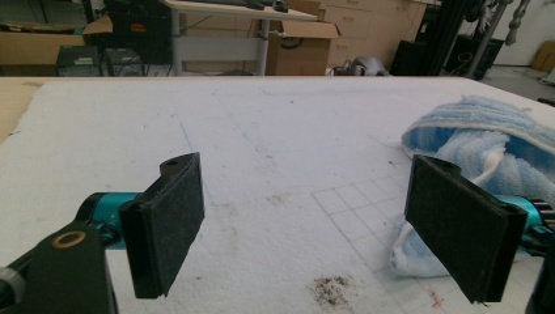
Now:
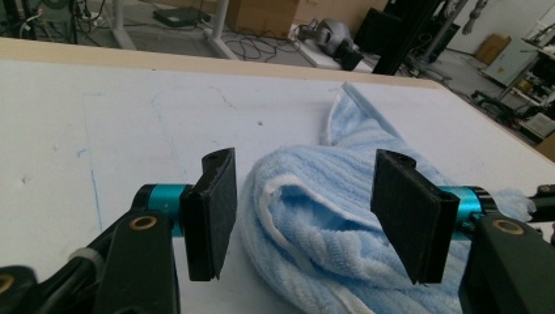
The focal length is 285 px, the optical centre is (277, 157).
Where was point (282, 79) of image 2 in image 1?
[308, 79]
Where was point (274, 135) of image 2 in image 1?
[302, 107]
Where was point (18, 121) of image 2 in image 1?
[137, 104]
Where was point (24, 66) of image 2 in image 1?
[135, 82]
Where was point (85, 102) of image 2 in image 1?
[172, 95]
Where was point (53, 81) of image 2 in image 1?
[151, 87]
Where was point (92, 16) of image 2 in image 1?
hidden
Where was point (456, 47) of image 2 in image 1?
[505, 62]
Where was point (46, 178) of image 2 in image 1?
[155, 125]
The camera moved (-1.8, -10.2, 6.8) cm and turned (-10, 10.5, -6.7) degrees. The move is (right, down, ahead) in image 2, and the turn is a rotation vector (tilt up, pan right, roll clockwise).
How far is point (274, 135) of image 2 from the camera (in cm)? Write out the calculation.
Same point in image 1: (302, 107)
Lens distortion: small
Corrected for the turn = (302, 107) rotated by (10, -10.5, 6.7) degrees = (259, 54)
Shift in y = 54 − 135 = -81 px
Pixels from centre = 54 − 157 = -103 px
Depth = (focal length × move down − pixels from centre × move ahead) / shift = (285 × (-10.2) − (-103) × 6.8) / (-81) = (-2907 − (-700.4)) / (-81) = -2206.6 / (-81) = 27.2 cm
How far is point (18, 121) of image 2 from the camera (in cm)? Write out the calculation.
Same point in image 1: (137, 104)
Lens distortion: small
Corrected for the turn = (137, 104) rotated by (10, -10.5, 6.7) degrees = (66, 17)
Shift in y = 17 − 121 = -104 px
Pixels from centre = 17 − 157 = -140 px
Depth = (focal length × move down − pixels from centre × move ahead) / shift = (285 × (-10.2) − (-140) × 6.8) / (-104) = (-2907 − (-952)) / (-104) = -1955 / (-104) = 18.8 cm
